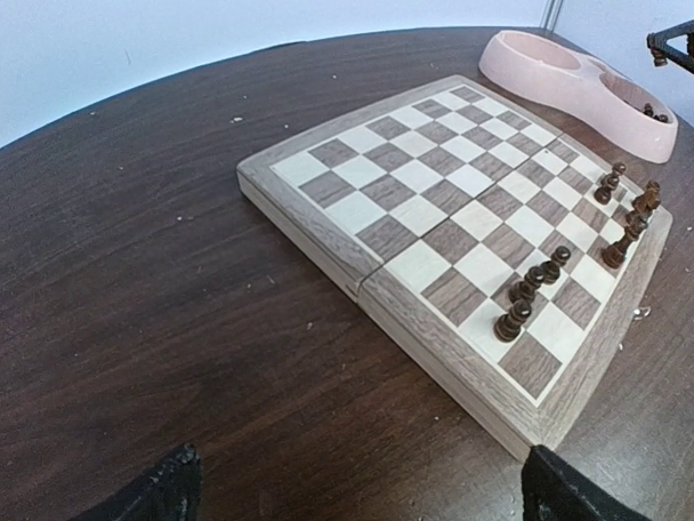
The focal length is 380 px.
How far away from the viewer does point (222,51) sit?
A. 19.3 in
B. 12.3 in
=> A.
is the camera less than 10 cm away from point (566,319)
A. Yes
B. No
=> B.
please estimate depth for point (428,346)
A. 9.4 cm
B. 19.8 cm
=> B.
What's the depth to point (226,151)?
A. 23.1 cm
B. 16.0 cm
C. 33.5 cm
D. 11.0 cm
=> C.
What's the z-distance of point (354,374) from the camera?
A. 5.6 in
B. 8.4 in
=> B.
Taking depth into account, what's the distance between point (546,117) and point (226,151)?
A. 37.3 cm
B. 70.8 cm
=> A.
